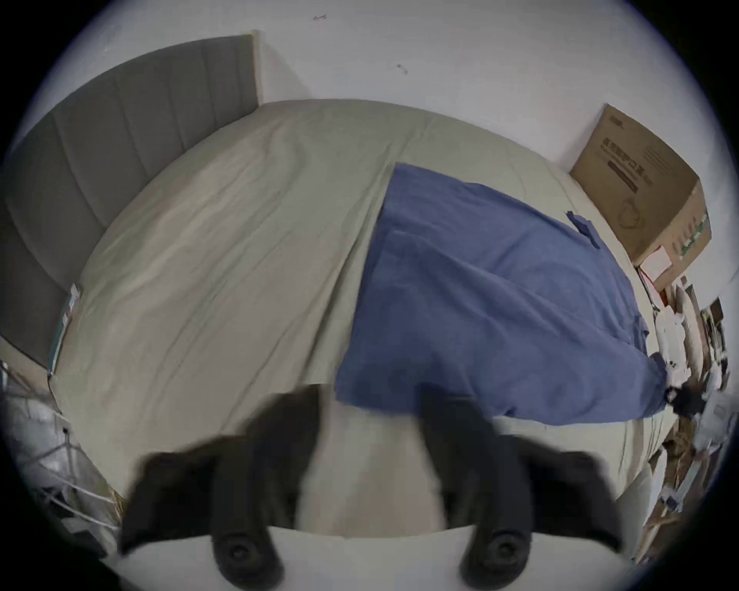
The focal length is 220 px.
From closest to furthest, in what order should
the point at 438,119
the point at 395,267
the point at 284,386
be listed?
the point at 284,386 → the point at 395,267 → the point at 438,119

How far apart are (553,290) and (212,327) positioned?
1.253 ft

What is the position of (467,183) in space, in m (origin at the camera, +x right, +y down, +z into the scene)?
(0.162, -0.188, 0.311)

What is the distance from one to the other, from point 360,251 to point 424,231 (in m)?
0.083

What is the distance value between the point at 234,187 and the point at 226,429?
31.1 centimetres

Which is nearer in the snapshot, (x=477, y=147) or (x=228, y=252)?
(x=228, y=252)

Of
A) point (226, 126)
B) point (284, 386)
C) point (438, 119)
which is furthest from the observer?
point (438, 119)

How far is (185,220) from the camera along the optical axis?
0.725 feet

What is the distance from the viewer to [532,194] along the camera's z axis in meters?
0.362

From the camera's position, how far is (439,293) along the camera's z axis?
7.07 inches

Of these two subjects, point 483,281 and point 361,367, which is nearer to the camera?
point 361,367

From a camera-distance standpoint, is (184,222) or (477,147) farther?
(477,147)

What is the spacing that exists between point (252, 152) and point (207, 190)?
0.443 feet

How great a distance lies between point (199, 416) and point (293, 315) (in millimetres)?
118

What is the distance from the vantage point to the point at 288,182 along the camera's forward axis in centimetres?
26.8

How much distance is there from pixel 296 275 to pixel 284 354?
0.242 feet

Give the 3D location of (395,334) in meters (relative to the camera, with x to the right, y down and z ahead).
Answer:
(0.019, 0.029, 0.164)

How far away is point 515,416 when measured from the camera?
144mm

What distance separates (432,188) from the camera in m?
0.290

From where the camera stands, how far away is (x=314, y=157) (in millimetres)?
312

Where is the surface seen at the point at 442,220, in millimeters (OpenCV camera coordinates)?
(92, -96, 255)

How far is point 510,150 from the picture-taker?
21.22 inches

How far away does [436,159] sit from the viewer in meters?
0.357
